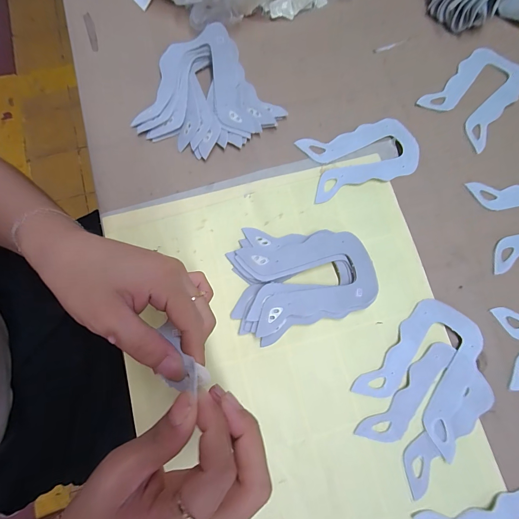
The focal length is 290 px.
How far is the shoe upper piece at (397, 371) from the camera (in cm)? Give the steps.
Edge pixels: (442, 303), (372, 397)
Actual size ≈ 11.4 cm
Apparent size = sqrt((442 - 372)^2 + (397 - 303)^2) = 117 px
Depth = focal length * actual size / apparent size = 290 * 11.4 / 117 = 28.3 cm
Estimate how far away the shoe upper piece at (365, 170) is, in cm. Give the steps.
Edge pixels: (317, 184), (419, 151)
Actual size ≈ 12.1 cm
Apparent size = sqrt((419 - 317)^2 + (184 - 151)^2) = 107 px
Depth = focal length * actual size / apparent size = 290 * 12.1 / 107 = 32.8 cm
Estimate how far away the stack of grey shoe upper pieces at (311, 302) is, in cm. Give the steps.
Edge pixels: (233, 271), (375, 271)
Actual size ≈ 14.3 cm
Apparent size = 375 - 233 = 142 px
Depth = focal length * actual size / apparent size = 290 * 14.3 / 142 = 29.2 cm
